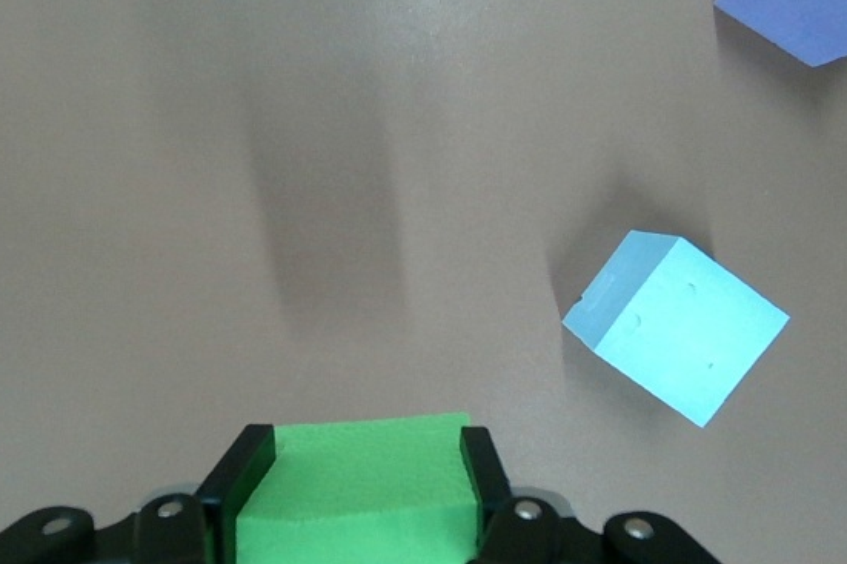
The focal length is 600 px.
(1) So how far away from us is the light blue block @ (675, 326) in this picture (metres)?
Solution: around 0.254 m
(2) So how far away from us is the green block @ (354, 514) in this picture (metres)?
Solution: around 0.127 m
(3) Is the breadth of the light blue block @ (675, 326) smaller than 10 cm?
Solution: yep
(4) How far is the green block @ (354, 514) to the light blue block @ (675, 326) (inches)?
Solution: around 7.2 in
